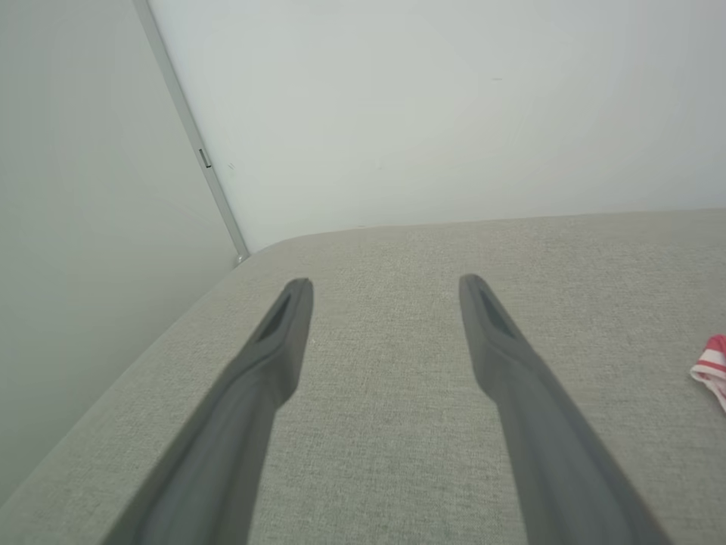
Judging by eye, the surface at <339, 496> is 211 mm from the camera.
Measured point to point, the surface at <631, 402> and the surface at <145, 21> are 820 mm apart.
The image puts the surface at <631, 402> at a depth of 205 mm.
Looking through the camera, the surface at <118, 232> is about 586 mm away.
In camera coordinates, the surface at <702, 350> has a depth of 218 mm.
In terms of distance to the camera, between the surface at <145, 21> and the surface at <306, 456> the larger belongs to the surface at <145, 21>.
